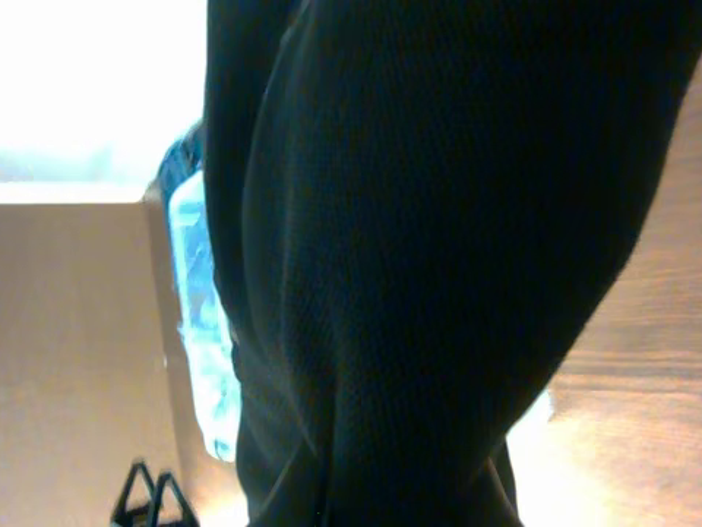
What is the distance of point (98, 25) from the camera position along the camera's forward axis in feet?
1.768

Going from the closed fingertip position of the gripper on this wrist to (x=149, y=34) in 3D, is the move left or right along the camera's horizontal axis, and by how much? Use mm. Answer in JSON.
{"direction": "left", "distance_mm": 242}

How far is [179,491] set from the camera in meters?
0.628

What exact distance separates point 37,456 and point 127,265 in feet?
1.470

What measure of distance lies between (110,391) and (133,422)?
9.4 cm

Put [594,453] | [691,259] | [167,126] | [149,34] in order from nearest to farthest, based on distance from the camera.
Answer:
[691,259], [594,453], [149,34], [167,126]

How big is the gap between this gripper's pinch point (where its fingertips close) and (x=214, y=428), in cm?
76.4

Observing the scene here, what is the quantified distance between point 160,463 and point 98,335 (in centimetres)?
34.5

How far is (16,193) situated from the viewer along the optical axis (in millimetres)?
1032

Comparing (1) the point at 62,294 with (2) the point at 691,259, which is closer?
(2) the point at 691,259

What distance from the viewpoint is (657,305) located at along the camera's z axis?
0.274 meters

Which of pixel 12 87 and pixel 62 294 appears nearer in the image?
pixel 12 87

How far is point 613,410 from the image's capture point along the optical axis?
0.985 feet

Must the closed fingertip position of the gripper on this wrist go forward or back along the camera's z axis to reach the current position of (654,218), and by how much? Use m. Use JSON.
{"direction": "forward", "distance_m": 0.177}

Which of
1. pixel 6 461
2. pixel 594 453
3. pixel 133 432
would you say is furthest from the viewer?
pixel 133 432

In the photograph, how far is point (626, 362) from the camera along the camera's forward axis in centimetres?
29.2

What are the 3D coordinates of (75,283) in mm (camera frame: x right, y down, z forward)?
(-627, 45, 1081)

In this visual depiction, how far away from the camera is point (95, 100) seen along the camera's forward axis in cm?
71.2

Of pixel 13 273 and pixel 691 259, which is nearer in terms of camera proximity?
pixel 691 259

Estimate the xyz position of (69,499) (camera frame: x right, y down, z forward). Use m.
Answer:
(-0.620, 0.521, 1.046)

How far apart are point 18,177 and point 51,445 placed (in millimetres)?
577

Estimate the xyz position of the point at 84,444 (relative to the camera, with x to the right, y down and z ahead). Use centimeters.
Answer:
(-60.0, 40.6, 106.7)

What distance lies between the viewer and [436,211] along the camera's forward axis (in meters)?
0.073

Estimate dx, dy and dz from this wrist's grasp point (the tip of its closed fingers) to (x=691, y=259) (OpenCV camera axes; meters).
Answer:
(0.188, -0.036, 0.163)

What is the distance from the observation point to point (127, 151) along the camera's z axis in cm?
93.8

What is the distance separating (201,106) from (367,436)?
0.801 meters

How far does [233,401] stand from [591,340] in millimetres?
585
